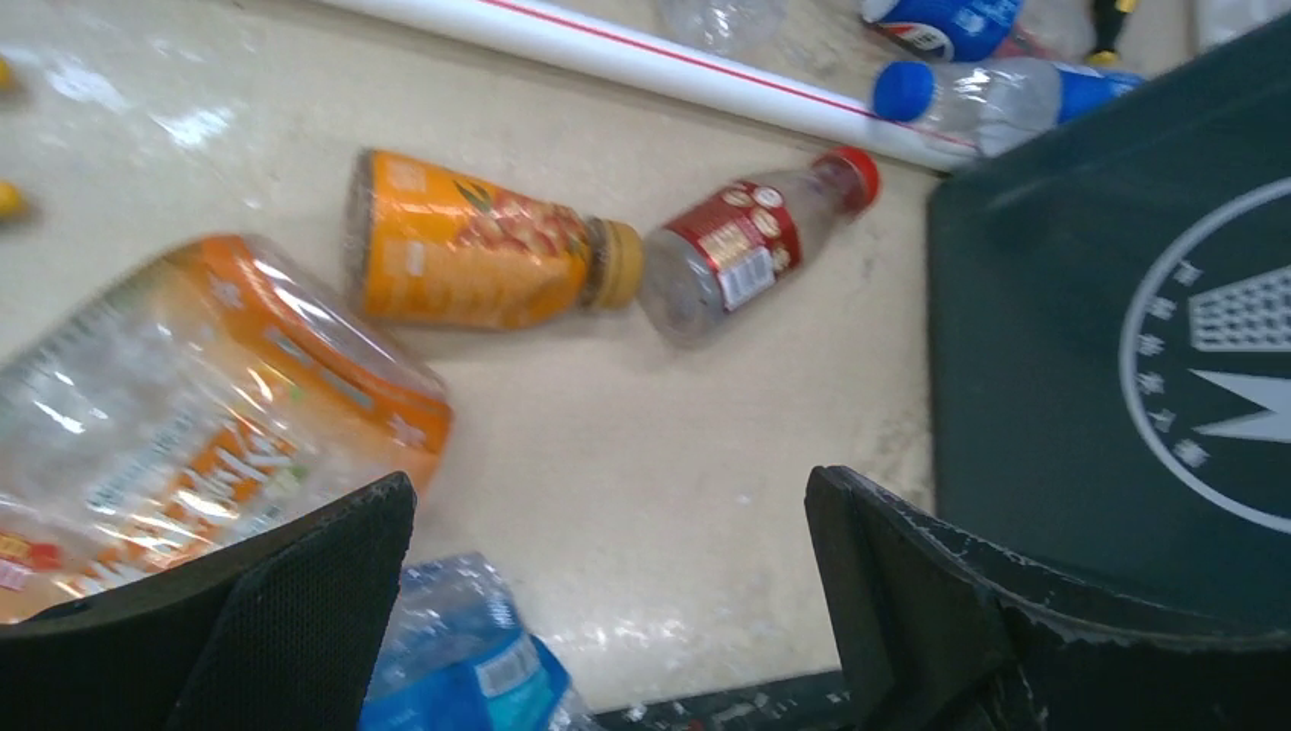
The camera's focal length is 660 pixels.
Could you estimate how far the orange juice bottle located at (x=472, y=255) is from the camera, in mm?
approx. 237 millimetres
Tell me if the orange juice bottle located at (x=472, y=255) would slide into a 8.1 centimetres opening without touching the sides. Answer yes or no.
yes
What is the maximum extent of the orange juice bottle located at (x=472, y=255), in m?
approx. 0.116 metres
